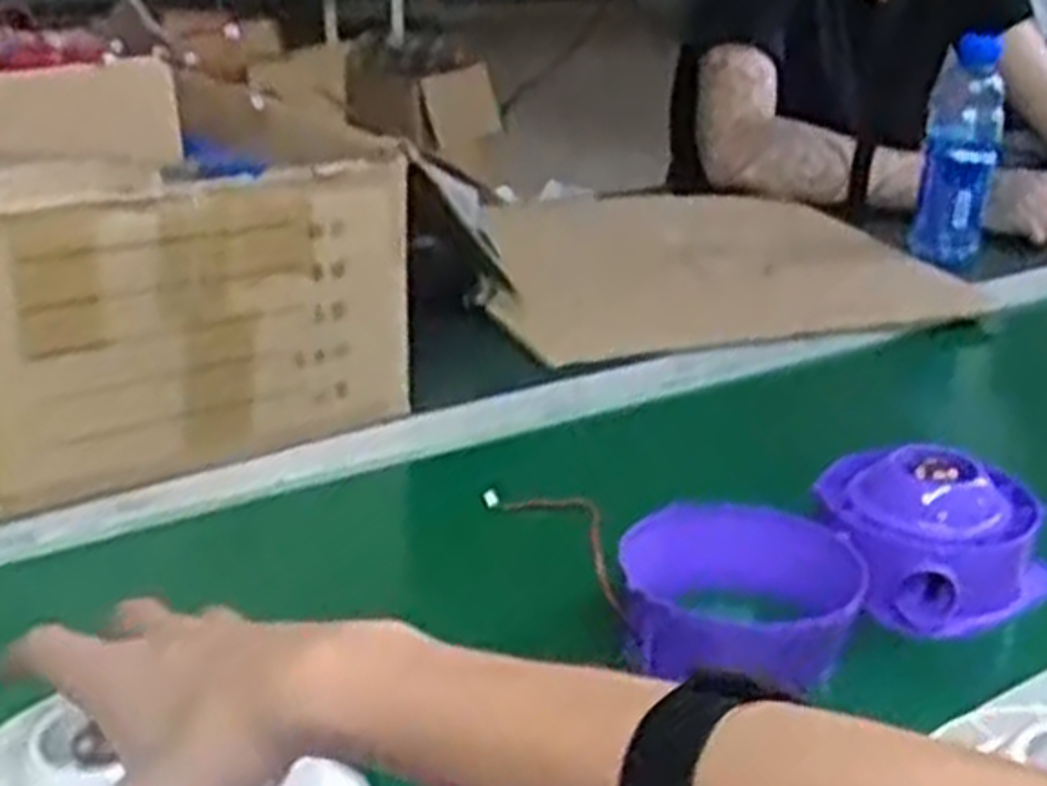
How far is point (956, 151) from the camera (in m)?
1.30
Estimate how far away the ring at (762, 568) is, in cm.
75.0
